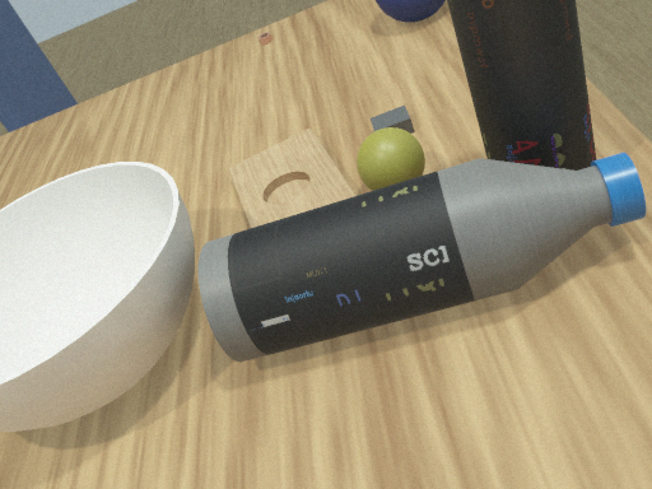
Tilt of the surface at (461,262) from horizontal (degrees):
72
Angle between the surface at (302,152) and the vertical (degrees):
90
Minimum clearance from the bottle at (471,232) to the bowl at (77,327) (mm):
12
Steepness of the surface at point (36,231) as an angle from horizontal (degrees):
73
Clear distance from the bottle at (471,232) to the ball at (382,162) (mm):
43
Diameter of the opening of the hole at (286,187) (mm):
33
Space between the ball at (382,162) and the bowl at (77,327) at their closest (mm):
101
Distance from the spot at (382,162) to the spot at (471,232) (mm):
109
